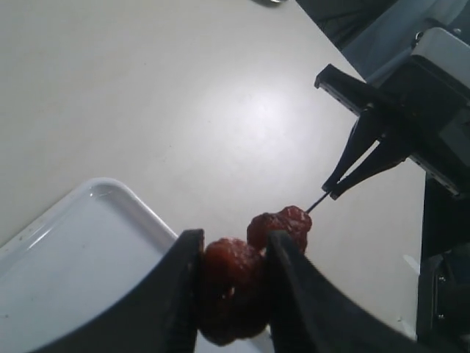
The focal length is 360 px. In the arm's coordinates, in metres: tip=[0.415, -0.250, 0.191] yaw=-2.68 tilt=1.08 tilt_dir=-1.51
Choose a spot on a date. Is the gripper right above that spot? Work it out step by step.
Date: at (233, 291)
Where the gripper would land: (238, 256)
Error right in the image ≈ -0.008 m
Error up in the image ≈ -0.013 m
Image right, in the arm's axes = (cos(yaw), sin(yaw)) = (cos(-2.68), sin(-2.68)) = (-0.895, -0.445)
Image up, in the arm's axes = (-sin(yaw), cos(yaw)) = (0.445, -0.895)
Move = error right × image right + error up × image up = -0.008 × (-0.895, -0.445) + (-0.013) × (0.445, -0.895) = (0.001, 0.015) m
Goal = tip + move = (0.415, -0.250) + (0.001, 0.015) = (0.416, -0.235) m
Distance to move = √(0.001² + 0.015²) = 0.015 m
Lined up (within 0.02 m)? 0.015 < 0.02, so yes
